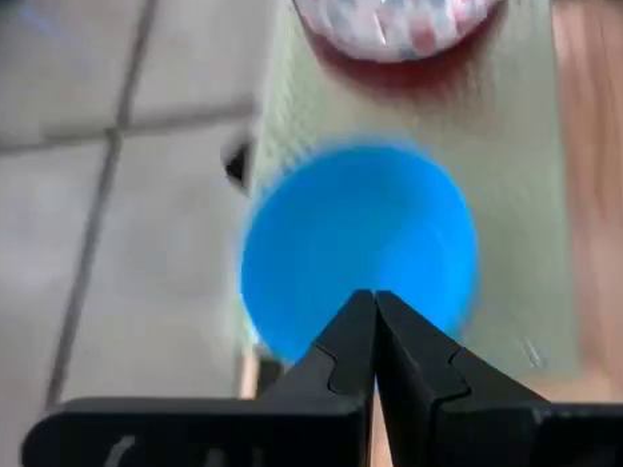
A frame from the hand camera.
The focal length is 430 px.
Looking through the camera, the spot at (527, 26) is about 0.29 m away.
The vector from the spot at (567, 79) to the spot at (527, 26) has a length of 0.15 m.
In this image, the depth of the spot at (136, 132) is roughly 1.84 m.
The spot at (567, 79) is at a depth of 0.40 m.
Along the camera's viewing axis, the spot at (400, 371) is 0.08 m out.
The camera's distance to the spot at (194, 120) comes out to 1.72 m.
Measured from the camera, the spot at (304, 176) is 0.24 m away.
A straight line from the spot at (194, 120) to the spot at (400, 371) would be 1.77 m long.
